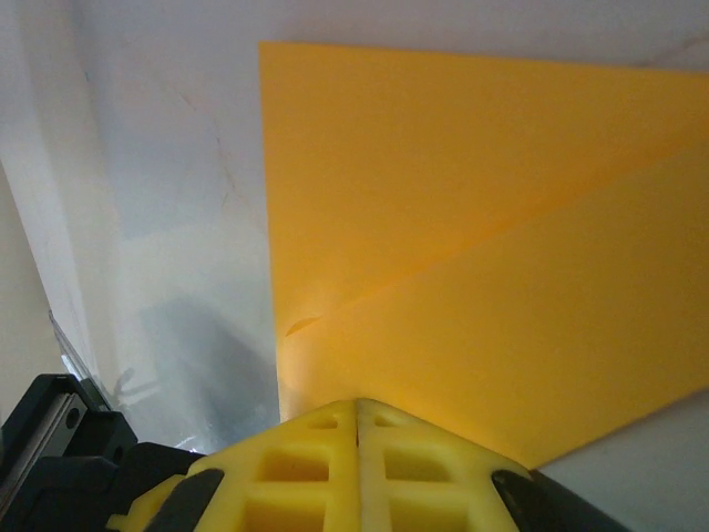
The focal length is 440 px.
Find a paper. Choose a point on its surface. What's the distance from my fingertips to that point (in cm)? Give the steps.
Where the fingertips would meet: pixel (358, 421), depth ≈ 9.4 cm
Paper: pixel (465, 222), depth ≈ 6.1 cm
Ahead = object depth − fingertip depth = 6.1 − 9.4 = -3.3 cm
Right of the fingertips ≈ 1.5 cm
Down from the fingertips ≈ -4.0 cm
Total distance = √(ahead² + right² + down²) = √((-3.3)² + 1.5² + (-4.0)²) = 5.4 cm
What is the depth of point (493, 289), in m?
0.06
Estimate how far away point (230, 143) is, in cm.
10.5
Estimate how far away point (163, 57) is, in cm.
11.9
